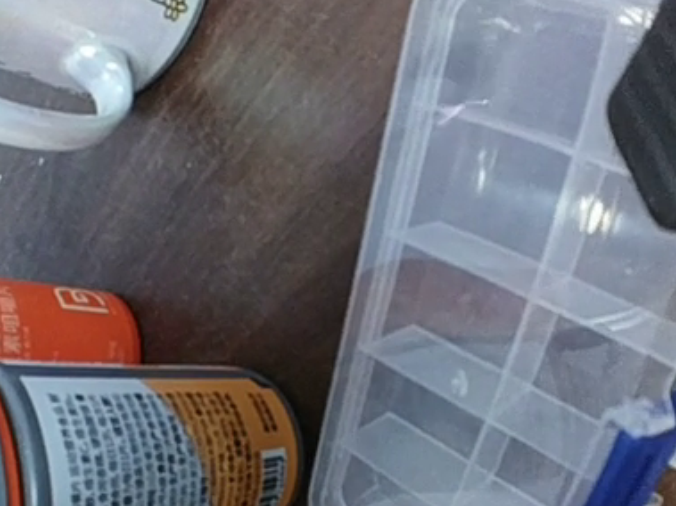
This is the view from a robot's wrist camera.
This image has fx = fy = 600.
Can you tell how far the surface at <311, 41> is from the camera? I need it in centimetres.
~19.1 centimetres
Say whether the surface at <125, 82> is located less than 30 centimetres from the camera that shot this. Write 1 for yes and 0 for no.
1
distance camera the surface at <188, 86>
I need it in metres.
~0.223 metres
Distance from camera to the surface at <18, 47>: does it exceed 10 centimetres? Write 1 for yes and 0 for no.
1
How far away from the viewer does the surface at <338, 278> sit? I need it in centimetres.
~17.0 centimetres
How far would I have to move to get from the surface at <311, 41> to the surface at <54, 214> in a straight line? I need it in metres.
~0.155 metres
